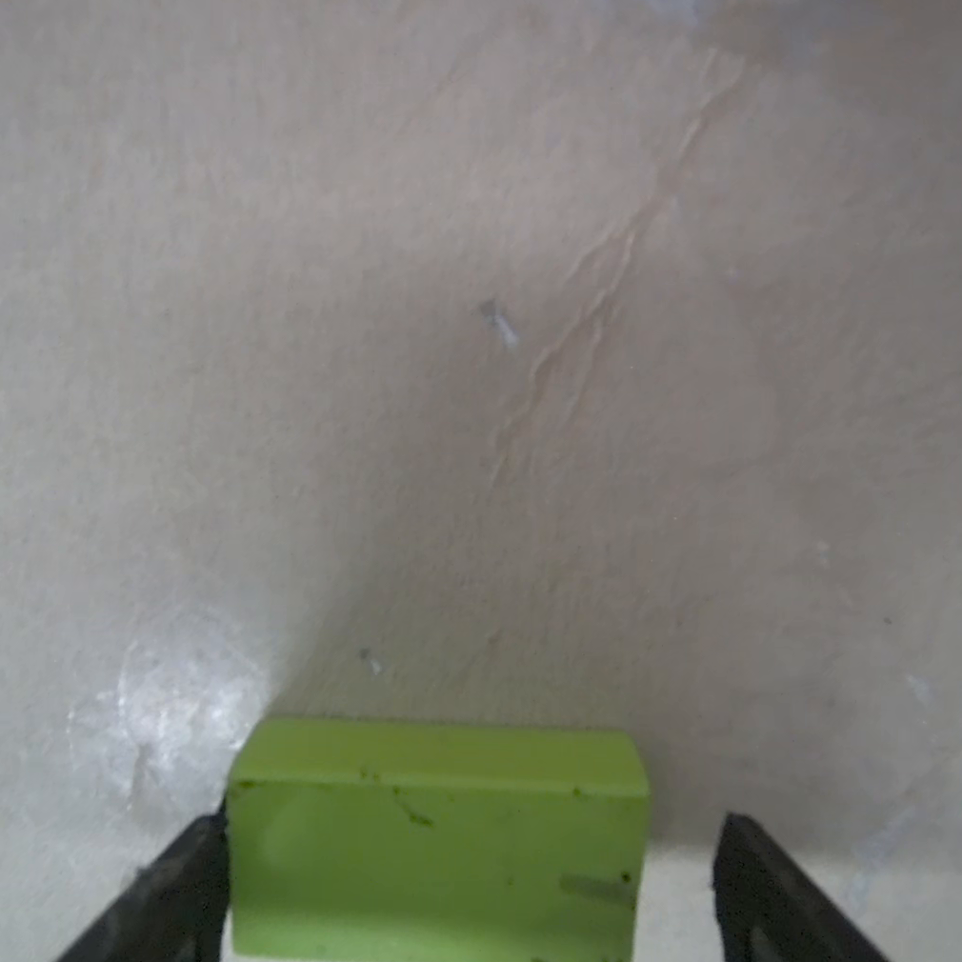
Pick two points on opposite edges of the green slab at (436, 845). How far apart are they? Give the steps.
Actual span ≈ 5.9 cm
Endpoints: (230, 837), (643, 854)
Span in the image = √((643 - 230)² + (854 - 837)²) = 413 px
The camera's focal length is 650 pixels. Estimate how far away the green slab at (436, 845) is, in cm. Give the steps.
Distance from the camera = focal length · actual span / span in the image = 650 · 5.9 / 413 = 9.3 cm
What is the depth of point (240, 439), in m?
0.10
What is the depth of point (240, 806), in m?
0.09
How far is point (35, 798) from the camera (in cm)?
10.8
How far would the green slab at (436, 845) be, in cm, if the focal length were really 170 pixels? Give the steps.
Distance from the camera = focal length · actual span / span in the image = 170 · 5.9 / 413 = 2.4 cm
